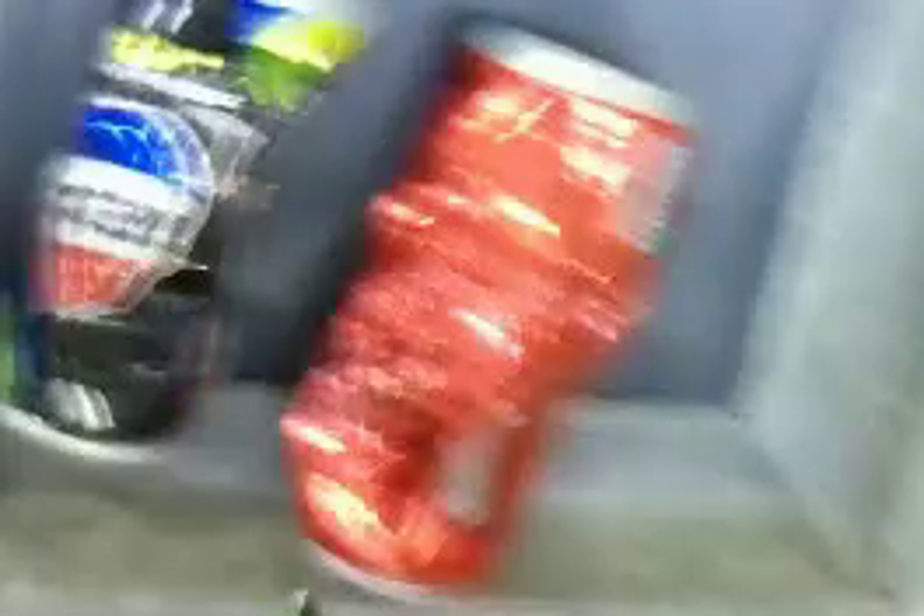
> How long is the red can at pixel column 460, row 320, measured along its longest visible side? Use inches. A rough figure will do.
approximately 5 inches
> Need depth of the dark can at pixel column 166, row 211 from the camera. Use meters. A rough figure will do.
approximately 0.25 meters
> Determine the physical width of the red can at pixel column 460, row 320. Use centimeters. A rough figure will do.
approximately 6 centimeters
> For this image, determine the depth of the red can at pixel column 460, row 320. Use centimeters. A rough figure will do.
approximately 27 centimeters
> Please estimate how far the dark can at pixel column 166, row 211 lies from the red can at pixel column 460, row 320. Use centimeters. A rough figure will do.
approximately 7 centimeters
